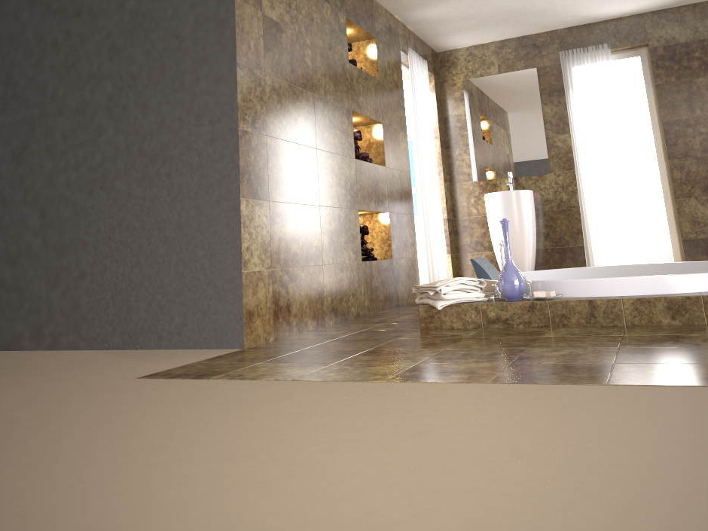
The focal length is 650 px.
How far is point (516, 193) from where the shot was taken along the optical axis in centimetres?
604

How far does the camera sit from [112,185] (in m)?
3.60

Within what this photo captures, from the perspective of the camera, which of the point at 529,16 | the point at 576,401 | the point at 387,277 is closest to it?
the point at 576,401

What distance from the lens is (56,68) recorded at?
378 cm

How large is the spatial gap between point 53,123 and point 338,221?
72.1 inches

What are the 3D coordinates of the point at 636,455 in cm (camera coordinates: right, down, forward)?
(52, 34, 131)

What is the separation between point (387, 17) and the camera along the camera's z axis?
17.6ft

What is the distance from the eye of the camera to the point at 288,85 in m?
3.74

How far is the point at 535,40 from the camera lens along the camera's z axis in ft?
20.6

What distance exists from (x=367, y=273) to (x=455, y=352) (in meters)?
2.00

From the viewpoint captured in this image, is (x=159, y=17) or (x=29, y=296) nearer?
(x=159, y=17)

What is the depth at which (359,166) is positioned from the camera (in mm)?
4632

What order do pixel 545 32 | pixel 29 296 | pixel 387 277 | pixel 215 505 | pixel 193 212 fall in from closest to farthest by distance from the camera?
pixel 215 505 → pixel 193 212 → pixel 29 296 → pixel 387 277 → pixel 545 32

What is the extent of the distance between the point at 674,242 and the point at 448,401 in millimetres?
4955

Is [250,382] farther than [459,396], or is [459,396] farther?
[250,382]

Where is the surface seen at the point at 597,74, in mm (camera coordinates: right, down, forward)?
(2356, -1802, 6033)

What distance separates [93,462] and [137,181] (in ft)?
7.44

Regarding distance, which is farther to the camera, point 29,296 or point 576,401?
point 29,296

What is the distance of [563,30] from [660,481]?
19.3 feet

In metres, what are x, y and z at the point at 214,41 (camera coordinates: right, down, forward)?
(-0.75, -1.17, 3.30)

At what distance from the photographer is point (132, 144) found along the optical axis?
3.54m

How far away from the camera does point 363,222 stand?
5.20 meters

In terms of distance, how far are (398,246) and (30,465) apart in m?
3.89
